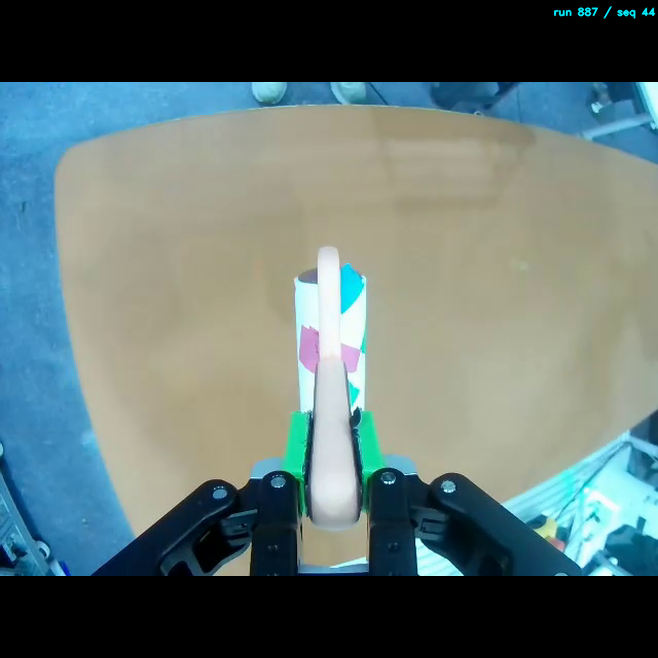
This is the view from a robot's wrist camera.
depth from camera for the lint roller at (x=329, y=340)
16.7 centimeters
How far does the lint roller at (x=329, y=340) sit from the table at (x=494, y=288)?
37.5 centimeters
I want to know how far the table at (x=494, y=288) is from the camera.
46.3 centimeters
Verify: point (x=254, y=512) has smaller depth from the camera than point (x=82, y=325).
yes
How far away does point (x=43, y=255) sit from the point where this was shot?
96.5 centimeters
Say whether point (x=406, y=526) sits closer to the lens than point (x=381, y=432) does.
yes
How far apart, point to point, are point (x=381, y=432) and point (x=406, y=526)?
36.8 centimeters
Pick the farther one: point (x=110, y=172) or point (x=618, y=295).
point (x=618, y=295)
